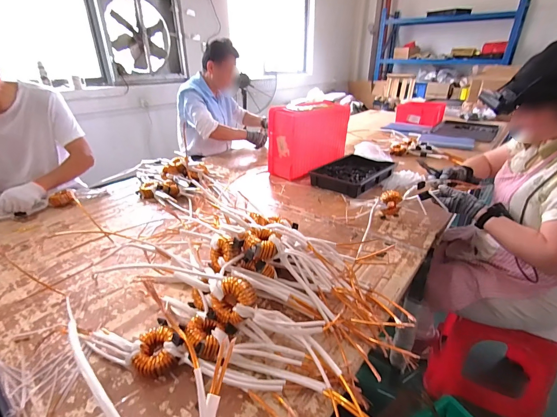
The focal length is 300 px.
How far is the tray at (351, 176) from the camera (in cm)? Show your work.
Edge pixels: (310, 183), (394, 163)
Physical span ≈ 37.7 cm
Span in pixels = √((394 - 310)² + (183 - 163)²) = 86 px
Depth = focal length × physical span / span in pixels = 300 × 37.7 / 86 = 131.5 cm
